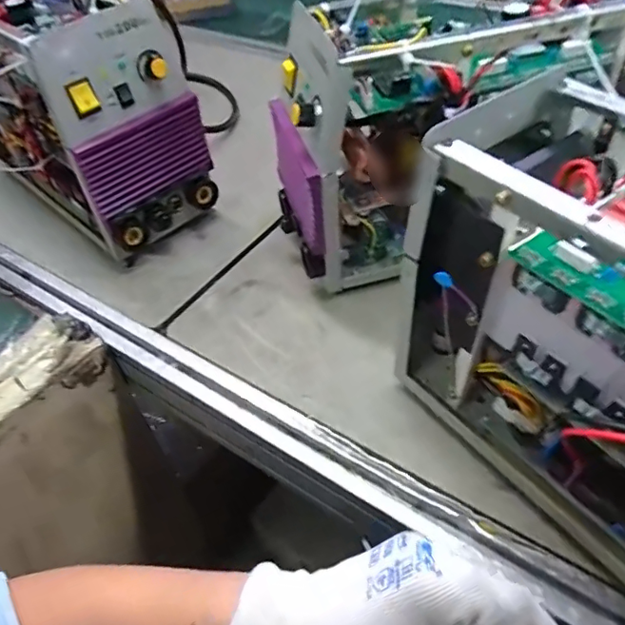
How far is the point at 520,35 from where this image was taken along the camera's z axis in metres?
0.455

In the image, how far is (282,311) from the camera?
584mm

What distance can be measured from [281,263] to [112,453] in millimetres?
302

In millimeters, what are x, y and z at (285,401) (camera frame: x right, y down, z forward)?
(-25, 85, 503)

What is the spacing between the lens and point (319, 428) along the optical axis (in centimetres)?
47.8

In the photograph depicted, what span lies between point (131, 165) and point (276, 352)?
0.825 feet

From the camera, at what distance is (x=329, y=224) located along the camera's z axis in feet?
1.713

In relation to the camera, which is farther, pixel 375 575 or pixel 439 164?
pixel 439 164

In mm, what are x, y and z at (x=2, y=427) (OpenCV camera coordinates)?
(-287, 107, 485)

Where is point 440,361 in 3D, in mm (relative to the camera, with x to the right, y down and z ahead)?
(117, 46, 492)

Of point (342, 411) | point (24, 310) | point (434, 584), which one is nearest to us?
point (434, 584)

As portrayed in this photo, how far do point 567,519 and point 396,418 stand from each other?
0.157 metres

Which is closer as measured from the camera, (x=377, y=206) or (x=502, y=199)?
(x=502, y=199)

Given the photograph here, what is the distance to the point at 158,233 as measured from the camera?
0.651 meters

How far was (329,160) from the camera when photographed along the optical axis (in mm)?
476

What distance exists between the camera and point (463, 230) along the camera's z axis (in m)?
0.372

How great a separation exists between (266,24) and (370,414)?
97.0 cm

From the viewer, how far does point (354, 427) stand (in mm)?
488

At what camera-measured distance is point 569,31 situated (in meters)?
0.471

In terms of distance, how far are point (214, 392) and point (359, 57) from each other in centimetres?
31.2

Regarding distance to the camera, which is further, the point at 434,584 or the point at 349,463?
the point at 349,463

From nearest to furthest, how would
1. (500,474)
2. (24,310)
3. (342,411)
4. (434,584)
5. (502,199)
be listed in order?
1. (434,584)
2. (502,199)
3. (500,474)
4. (342,411)
5. (24,310)

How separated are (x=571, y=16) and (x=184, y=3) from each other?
854 mm
